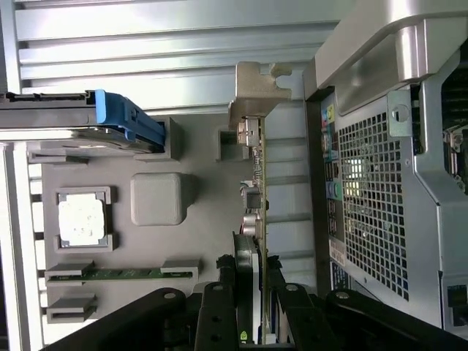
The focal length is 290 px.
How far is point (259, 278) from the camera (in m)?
0.135
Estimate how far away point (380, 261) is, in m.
0.192
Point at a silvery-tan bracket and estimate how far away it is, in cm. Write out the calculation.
Position in the image: (259, 94)
Edge pixels: (235, 95), (290, 98)
Apparent size = √((290 - 235)² + (98 - 95)²) = 55 px
Real size ≈ 2.4 cm
Distance from the camera = focal length × real size / apparent size = 290 × 2.4 / 55 = 12.7 cm
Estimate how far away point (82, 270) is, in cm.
27.3
